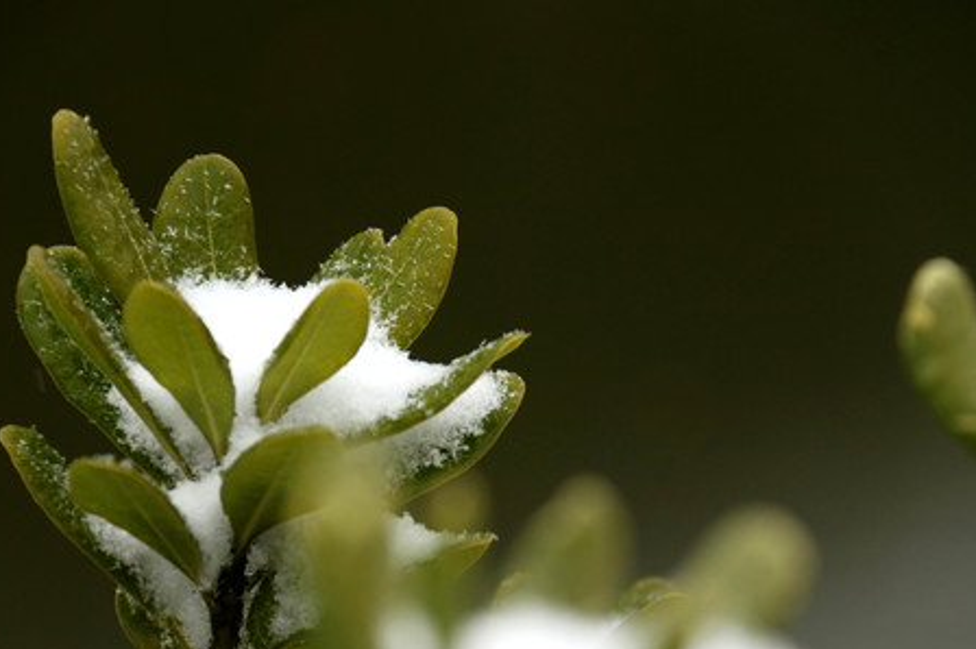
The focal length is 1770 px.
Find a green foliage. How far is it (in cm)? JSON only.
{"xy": [103, 210], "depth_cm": 22.3}
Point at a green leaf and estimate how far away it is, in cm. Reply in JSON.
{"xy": [94, 340], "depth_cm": 21.5}
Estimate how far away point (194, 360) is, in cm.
21.1
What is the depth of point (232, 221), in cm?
25.0
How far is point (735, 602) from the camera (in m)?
0.152
